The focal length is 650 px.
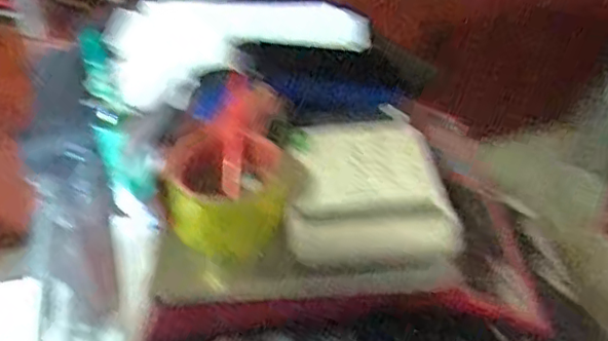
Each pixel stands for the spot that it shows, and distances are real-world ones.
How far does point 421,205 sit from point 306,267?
99 mm

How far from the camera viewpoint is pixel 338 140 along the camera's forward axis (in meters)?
0.586

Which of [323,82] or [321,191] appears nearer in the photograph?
[321,191]

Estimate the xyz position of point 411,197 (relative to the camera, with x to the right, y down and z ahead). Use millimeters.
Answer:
(83, 21, 504)

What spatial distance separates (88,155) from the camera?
67.0 cm

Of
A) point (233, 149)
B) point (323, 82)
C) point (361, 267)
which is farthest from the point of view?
point (323, 82)

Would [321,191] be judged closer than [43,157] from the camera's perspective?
Yes

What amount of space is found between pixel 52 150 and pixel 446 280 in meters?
0.432

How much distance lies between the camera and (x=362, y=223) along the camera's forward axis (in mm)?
489

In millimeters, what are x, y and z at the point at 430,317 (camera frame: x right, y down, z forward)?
(98, 114, 503)

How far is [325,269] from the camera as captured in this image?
49.0cm

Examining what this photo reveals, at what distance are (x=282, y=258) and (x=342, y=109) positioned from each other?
0.624ft

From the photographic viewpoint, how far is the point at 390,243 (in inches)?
19.05

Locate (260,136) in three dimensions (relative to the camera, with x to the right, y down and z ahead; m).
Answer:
(-0.035, -0.027, 0.516)

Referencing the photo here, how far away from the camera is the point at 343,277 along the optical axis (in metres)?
0.487

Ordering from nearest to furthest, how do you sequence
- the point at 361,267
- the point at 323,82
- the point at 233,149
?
the point at 361,267 < the point at 233,149 < the point at 323,82

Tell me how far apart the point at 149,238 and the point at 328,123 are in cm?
21.0

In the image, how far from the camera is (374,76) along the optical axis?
65.2 centimetres

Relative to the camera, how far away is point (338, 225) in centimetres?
48.5

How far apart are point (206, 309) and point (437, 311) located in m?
0.189

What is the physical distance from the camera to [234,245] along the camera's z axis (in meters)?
0.494

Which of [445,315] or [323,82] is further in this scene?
[323,82]

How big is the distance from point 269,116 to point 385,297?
6.95 inches
